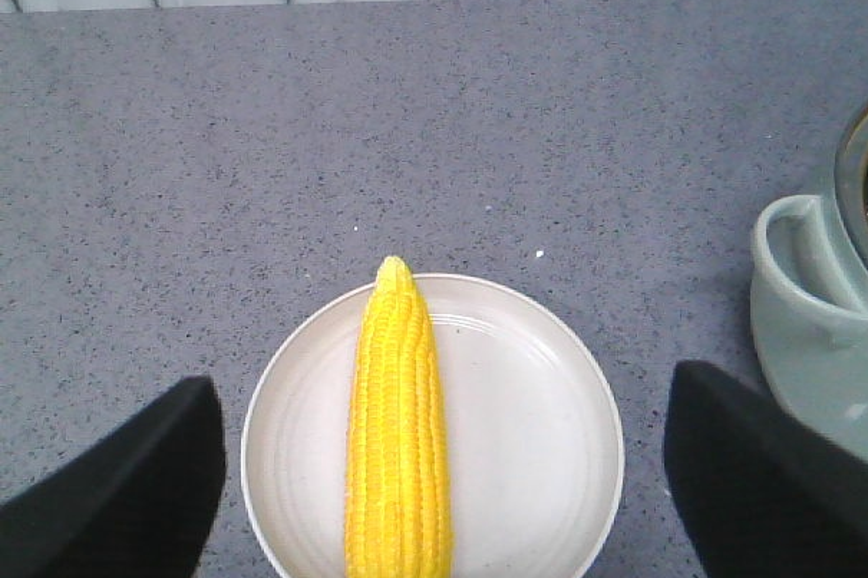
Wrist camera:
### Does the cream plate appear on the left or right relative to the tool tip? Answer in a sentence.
In this image, the cream plate sits on the gripper's right.

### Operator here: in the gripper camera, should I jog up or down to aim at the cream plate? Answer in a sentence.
In the gripper's camera frame, the direction toward the cream plate is down.

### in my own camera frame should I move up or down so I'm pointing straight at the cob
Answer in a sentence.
In image space, the end effector points at the cob after moving down.

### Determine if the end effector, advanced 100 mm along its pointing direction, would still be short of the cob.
yes

